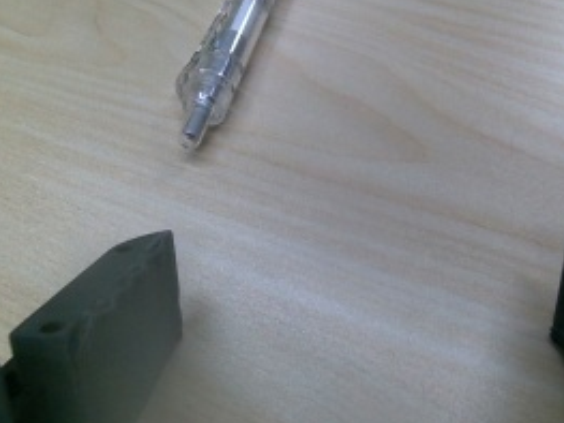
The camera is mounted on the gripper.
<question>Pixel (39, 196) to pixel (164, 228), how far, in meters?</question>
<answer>Around 0.035 m.</answer>
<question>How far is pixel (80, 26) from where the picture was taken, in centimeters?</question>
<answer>Somewhere near 15.9 cm.</answer>
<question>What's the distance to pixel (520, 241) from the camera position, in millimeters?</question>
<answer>About 107 mm.</answer>
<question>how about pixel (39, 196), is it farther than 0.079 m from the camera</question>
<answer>Yep.</answer>
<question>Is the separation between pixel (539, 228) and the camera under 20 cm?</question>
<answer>Yep.</answer>
